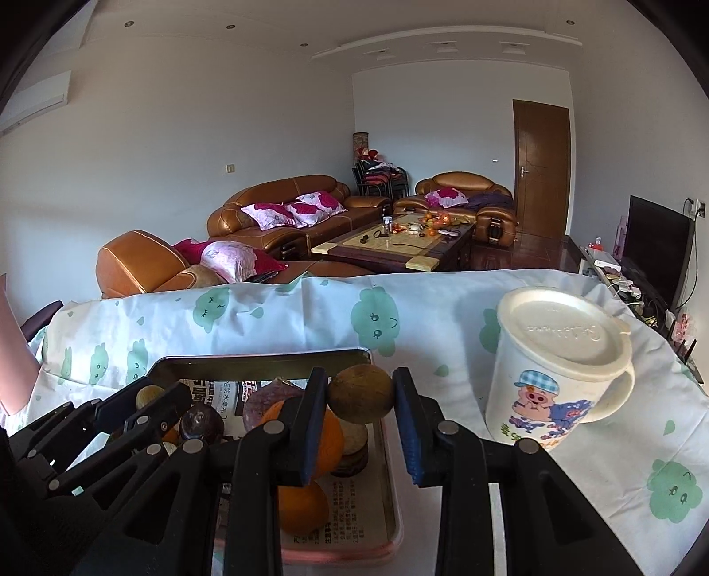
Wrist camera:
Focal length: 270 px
What's farther from the viewpoint: the surface at (519,481) or the surface at (304,87)?

the surface at (304,87)

Is distance camera to the surface at (469,161) smaller than 7.9 metres? True or false?

true

what is distance of the surface at (172,125) to the camera

around 1.66 metres

Which object lies further away from the lens, the surface at (443,188) or the surface at (312,203)?

the surface at (443,188)

I'd like the distance from the camera to the surface at (541,154).

around 2.87 metres

